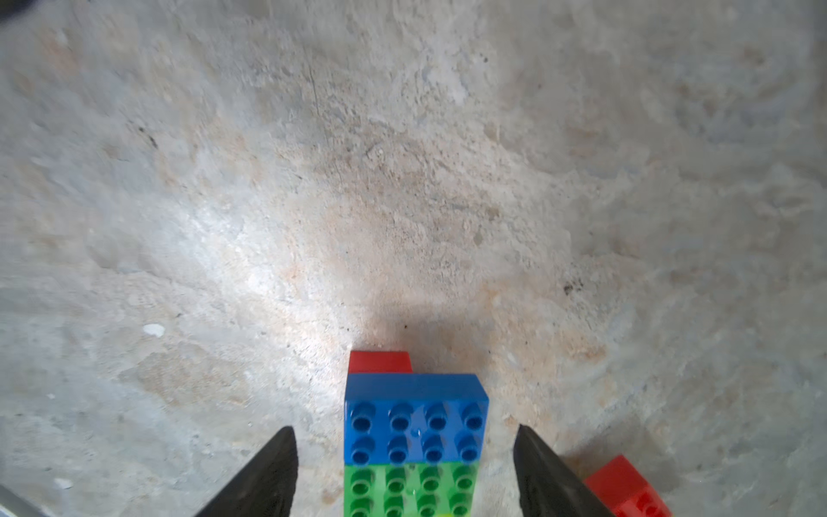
If this photo is mirrored horizontally, which side of the separate red brick located at (627, 487) will the blue brick located at (414, 420) be on, left or right?
right

On a round trip from its current spot to the separate red brick located at (627, 487) and back, does the gripper's return leg head left in the camera view?
yes

